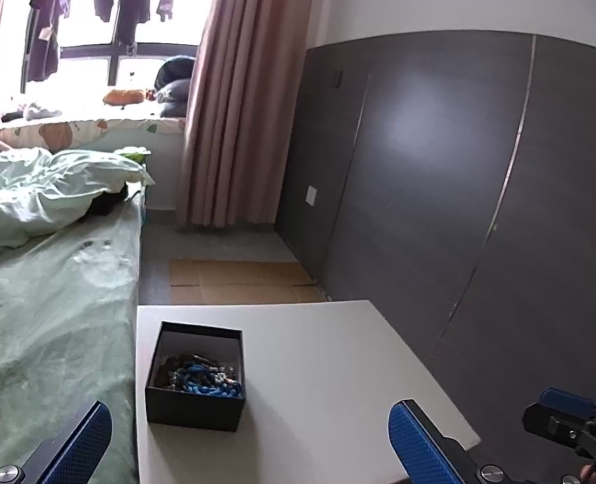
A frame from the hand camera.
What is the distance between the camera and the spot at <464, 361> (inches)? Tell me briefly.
The distance between the lens and the spot at <464, 361> is 30.9 inches.
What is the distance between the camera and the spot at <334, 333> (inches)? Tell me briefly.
The distance between the lens and the spot at <334, 333> is 21.1 inches.
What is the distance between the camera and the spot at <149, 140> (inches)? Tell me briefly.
The distance between the lens and the spot at <149, 140> is 65.7 inches.
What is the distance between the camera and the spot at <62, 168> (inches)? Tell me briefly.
The distance between the lens and the spot at <62, 168> is 32.2 inches.
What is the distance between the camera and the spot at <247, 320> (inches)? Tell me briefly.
The distance between the lens and the spot at <247, 320> is 20.4 inches.
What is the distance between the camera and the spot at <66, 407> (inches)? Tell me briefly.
The distance between the lens and the spot at <66, 407> is 10.7 inches.
